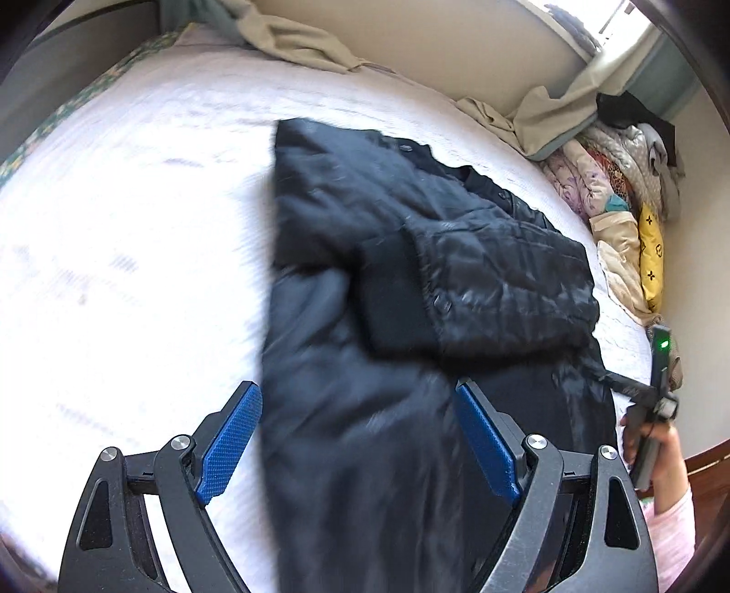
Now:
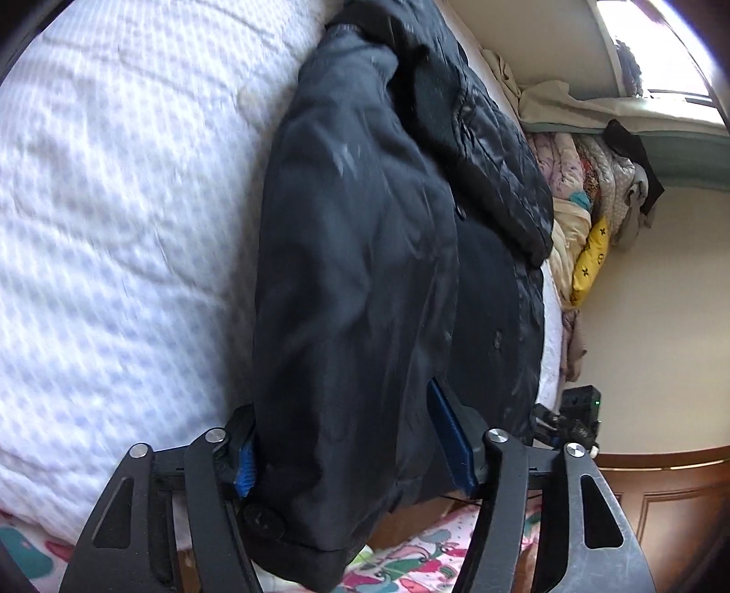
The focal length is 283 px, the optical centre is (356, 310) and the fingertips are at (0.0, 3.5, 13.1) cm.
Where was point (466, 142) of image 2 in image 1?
[444, 318]
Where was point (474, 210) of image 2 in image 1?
[485, 366]
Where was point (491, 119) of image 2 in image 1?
[472, 254]
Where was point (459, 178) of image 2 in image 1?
[450, 357]
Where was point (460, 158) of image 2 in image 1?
[440, 346]
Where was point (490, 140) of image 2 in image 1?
[477, 283]
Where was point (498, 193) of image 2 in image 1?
[503, 335]
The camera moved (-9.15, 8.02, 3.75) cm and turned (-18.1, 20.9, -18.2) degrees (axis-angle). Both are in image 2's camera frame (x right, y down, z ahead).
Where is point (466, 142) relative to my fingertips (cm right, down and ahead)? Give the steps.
Match in image 1: (444, 318)
Lens distortion: too large to triangulate
Depth ≈ 18.4 cm
Right of the camera ≈ 8.7 cm
Down from the camera ≈ -13.5 cm
Offset = (right, down, depth) - fingertips = (8.7, -13.5, 18.4) - (0.0, 3.5, 13.1) = (8.7, -17.0, 5.3) cm
Between the fingers? no
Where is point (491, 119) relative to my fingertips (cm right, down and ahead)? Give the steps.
Match in image 1: (472, 254)
Lens distortion: too large to triangulate
Depth ≈ 20.6 cm
Right of the camera ≈ 13.2 cm
Down from the camera ≈ -18.8 cm
Offset = (right, down, depth) - fingertips = (13.2, -18.8, 20.6) - (0.0, 3.5, 13.1) = (13.2, -22.3, 7.5) cm
Between the fingers? no
